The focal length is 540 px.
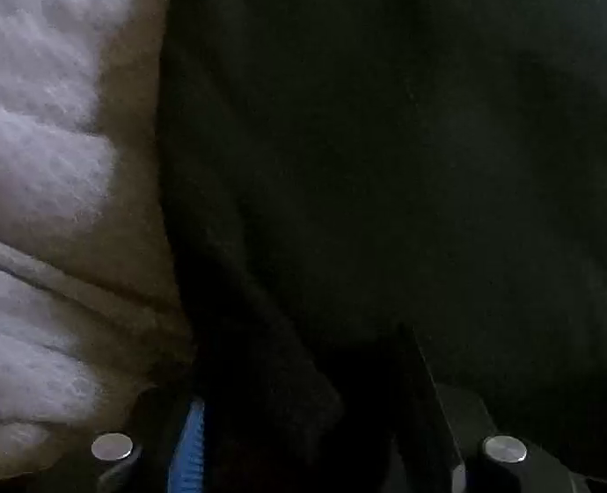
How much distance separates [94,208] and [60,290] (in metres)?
0.02

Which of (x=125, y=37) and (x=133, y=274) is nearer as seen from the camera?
(x=133, y=274)

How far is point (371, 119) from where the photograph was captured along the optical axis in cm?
14.5

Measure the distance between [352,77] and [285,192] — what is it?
0.04 meters

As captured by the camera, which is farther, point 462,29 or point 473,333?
point 462,29

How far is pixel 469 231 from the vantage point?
0.14 m

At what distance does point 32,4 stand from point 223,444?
0.15 m

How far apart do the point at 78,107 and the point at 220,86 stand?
41 millimetres

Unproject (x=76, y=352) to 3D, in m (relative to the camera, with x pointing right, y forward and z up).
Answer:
(-0.052, 0.115, -0.025)

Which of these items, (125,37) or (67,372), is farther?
(125,37)

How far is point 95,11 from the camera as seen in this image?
15.6 centimetres

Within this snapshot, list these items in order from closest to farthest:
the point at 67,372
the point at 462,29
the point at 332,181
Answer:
the point at 67,372 < the point at 332,181 < the point at 462,29

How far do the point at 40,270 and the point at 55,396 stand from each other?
0.099 feet

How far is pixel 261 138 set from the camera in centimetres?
13.4

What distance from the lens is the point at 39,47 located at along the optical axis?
0.472ft

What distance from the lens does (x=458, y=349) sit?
0.13 meters

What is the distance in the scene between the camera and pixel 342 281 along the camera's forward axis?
0.12 meters

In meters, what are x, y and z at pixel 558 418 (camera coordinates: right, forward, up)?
(0.071, 0.135, -0.049)

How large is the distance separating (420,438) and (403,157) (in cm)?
8.1

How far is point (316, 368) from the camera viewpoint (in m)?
0.11

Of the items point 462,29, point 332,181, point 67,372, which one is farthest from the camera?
point 462,29

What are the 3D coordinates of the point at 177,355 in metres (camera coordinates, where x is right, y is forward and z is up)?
(-0.029, 0.121, -0.025)

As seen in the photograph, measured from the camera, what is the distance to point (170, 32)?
0.14 meters
